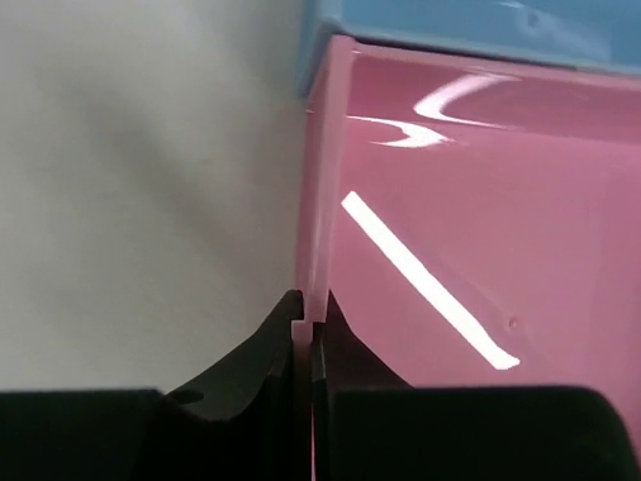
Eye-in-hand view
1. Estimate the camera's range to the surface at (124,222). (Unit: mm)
About 168 millimetres
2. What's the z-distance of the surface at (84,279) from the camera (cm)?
About 16.8 centimetres
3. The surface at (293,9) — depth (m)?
About 0.169 metres
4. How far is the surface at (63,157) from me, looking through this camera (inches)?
About 6.4 inches
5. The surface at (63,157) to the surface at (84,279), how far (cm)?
About 4.0 centimetres
